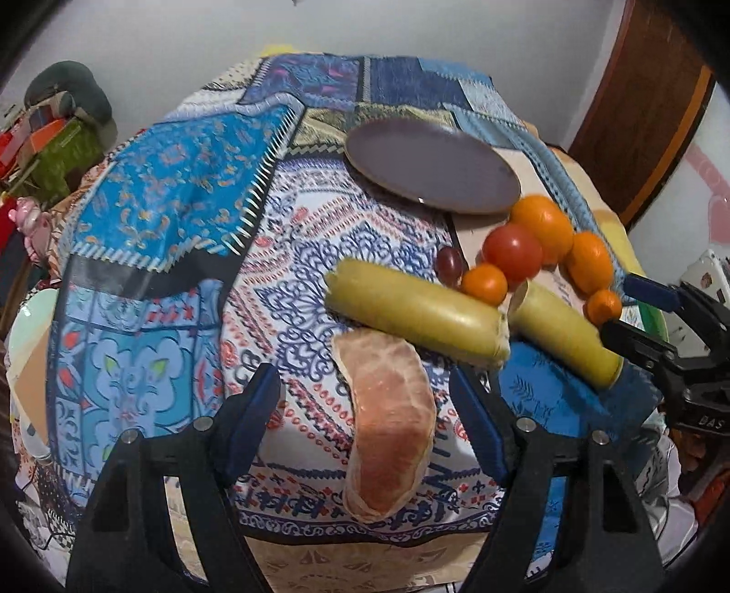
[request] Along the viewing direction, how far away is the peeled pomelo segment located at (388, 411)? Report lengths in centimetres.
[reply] 12.0 cm
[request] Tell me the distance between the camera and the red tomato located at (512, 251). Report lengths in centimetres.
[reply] 18.0 cm
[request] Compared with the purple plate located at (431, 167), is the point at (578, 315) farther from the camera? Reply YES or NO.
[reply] NO
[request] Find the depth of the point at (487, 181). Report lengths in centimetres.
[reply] 26.8 cm
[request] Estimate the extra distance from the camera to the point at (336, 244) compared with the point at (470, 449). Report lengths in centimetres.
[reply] 7.8 cm
